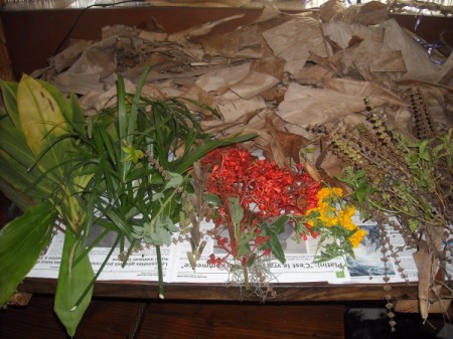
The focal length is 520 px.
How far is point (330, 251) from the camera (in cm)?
101.2
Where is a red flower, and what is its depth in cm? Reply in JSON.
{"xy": [255, 193], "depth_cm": 102.2}
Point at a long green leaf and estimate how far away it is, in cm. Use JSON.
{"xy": [42, 125], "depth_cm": 107.2}
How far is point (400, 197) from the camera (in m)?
1.012
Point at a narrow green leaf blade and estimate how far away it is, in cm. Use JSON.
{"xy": [72, 285], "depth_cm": 96.7}
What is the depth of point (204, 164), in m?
1.111
